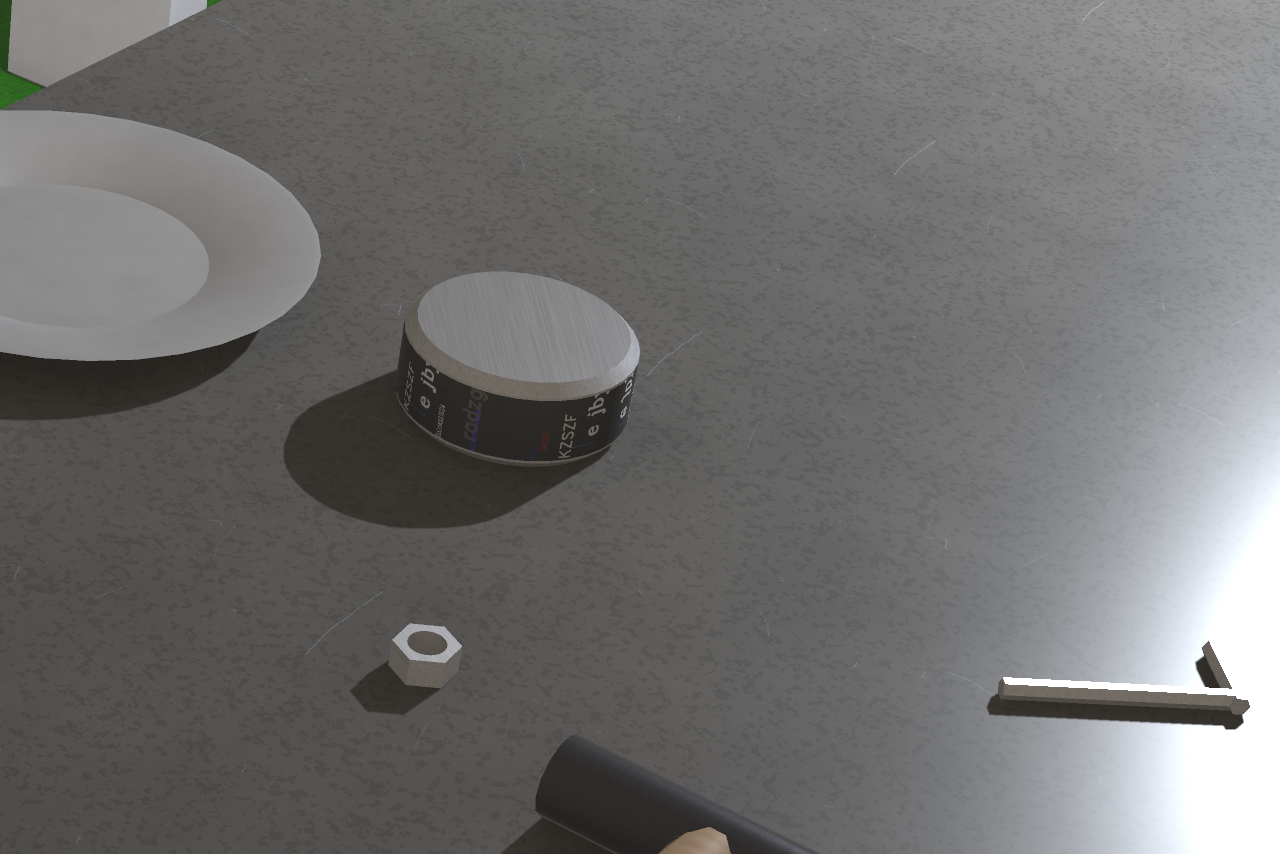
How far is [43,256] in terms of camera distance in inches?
44.68

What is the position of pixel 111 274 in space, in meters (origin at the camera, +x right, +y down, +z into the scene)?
(-0.196, -0.057, 1.132)

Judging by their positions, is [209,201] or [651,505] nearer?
[651,505]

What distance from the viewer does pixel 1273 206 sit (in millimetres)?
1359

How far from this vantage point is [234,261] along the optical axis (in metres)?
1.15

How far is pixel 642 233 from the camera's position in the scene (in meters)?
1.24

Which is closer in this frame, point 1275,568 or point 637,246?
point 1275,568

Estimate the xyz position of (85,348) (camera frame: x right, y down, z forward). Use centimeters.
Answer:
(-19.4, -2.7, 106.7)

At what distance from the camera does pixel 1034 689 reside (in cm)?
100.1

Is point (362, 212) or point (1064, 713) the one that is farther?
point (362, 212)

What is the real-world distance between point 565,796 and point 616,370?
0.22 metres

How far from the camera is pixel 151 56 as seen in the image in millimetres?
1301

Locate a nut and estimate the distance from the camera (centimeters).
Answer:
(425, 655), 95.3 centimeters

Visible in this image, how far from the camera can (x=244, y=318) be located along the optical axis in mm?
1102

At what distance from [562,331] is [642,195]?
0.19 metres

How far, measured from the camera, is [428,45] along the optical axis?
1.36 m

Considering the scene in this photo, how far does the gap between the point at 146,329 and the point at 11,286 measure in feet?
0.20

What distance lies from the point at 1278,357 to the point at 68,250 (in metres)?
0.48
